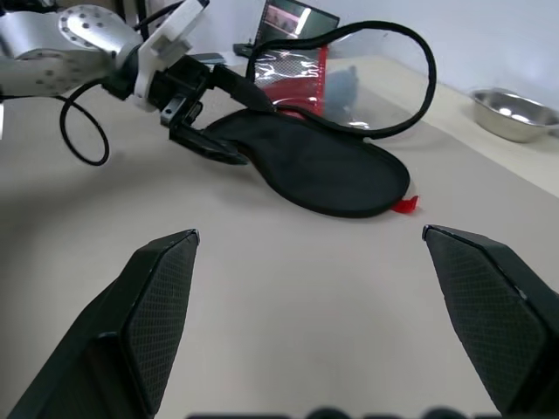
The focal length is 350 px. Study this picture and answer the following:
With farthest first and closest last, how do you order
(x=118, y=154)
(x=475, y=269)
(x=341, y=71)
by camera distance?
(x=341, y=71) → (x=118, y=154) → (x=475, y=269)

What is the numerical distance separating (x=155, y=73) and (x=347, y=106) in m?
0.332

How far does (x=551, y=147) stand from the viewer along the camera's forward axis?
20.70 inches

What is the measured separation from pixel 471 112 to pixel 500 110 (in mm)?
44

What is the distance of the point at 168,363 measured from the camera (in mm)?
78

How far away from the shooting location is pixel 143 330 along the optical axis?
6.5 centimetres

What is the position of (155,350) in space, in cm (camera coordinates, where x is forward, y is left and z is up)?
(7.1, 2.5, -2.9)

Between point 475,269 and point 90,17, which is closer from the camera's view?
point 475,269

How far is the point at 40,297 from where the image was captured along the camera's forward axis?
0.855 feet

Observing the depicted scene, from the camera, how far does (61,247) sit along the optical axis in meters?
0.298

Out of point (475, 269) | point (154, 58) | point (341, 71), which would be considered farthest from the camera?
point (341, 71)

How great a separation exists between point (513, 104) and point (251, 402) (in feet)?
2.034

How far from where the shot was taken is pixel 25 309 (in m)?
0.253

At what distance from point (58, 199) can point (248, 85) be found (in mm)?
226

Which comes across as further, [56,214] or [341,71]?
[341,71]

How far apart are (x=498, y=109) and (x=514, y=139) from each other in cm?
7.9

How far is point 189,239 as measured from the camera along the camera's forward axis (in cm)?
9.7

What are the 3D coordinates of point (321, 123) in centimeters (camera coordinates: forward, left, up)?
(47.0, -6.4, 11.7)

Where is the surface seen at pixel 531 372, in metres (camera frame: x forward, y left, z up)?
(0.061, -0.046, -0.029)

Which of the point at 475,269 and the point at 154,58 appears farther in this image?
the point at 154,58

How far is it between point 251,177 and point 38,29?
0.230m

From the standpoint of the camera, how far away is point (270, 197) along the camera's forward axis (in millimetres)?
365

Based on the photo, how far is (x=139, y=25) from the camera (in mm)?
330
